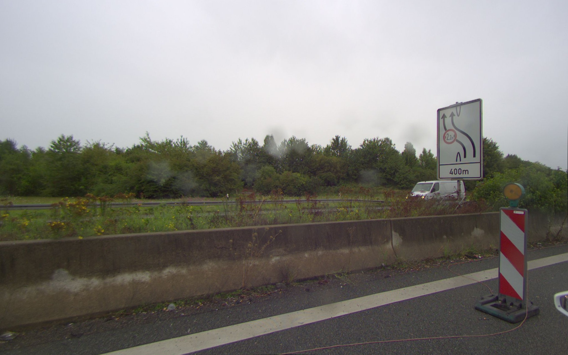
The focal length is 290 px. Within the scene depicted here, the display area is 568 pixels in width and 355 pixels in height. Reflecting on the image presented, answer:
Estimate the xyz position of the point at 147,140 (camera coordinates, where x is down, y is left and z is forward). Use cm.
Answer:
(-461, 1676, 3530)

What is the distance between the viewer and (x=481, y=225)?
12.0 feet

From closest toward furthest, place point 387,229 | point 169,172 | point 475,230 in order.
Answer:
point 475,230, point 387,229, point 169,172

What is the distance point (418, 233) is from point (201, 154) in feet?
112

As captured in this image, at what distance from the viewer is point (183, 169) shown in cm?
3376

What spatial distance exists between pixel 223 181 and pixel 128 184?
10.3 metres

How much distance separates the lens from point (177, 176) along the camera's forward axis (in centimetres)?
3286

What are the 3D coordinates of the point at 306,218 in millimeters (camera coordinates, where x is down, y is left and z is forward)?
(662, -361, 5130)

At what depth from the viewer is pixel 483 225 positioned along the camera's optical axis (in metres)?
3.69

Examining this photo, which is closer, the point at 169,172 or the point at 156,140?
the point at 169,172

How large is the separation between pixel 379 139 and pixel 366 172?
8.12 m

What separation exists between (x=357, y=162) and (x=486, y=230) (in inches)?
2363

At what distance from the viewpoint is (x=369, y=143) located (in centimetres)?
6555

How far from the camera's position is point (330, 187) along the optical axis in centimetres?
6026

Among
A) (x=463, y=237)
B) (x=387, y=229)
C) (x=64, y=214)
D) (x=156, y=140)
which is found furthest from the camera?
(x=156, y=140)

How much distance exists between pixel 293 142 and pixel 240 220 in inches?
2355

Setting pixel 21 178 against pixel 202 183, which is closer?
pixel 202 183

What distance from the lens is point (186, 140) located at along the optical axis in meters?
74.1

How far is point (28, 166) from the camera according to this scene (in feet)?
125

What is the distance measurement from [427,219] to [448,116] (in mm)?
3827

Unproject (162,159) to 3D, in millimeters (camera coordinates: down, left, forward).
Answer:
(-2249, 14091, 33308)

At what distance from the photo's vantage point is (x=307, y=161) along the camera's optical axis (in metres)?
63.4

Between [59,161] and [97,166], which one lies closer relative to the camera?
[59,161]
